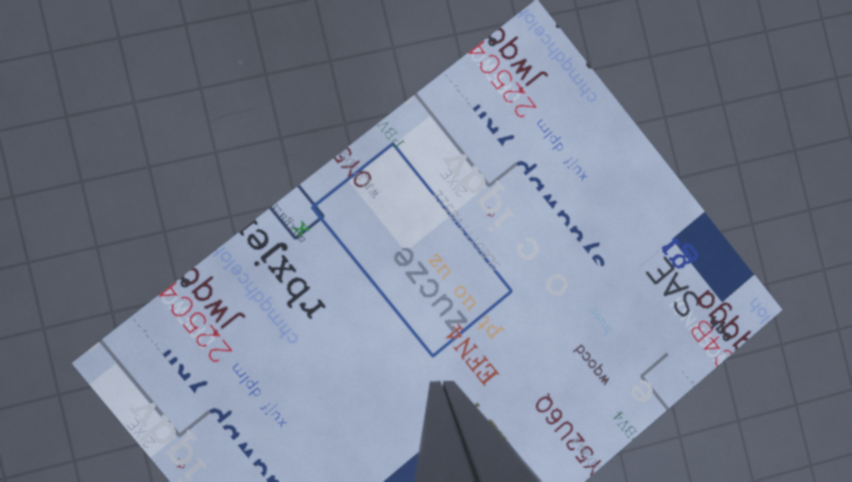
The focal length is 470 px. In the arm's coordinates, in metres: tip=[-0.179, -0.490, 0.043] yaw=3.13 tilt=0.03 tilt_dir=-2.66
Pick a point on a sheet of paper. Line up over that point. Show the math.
Sheet of paper: at (443, 277)
Where the gripper would land: (428, 356)
Error right in the picture ~ 0.008 m
Error up in the picture ~ 0.040 m
Picture right, in the arm's axes = (cos(yaw), sin(yaw)) = (cos(3.13), sin(3.13)) = (-1.000, 0.012)
Picture up, in the arm's axes = (-sin(yaw), cos(yaw)) = (-0.012, -1.000)
Move = error right * picture right + error up * picture up = 0.008 * (-1.000, 0.012) + 0.040 * (-0.012, -1.000) = (-0.008, -0.040) m
New position = tip + move = (-0.179, -0.490) + (-0.008, -0.040) = (-0.187, -0.530) m
Distance to move = sqrt((-0.008)**2 + (-0.040)**2) = 0.041 m
Lined up before the move (within 0.02 m)? 0.041 >= 0.02, so no
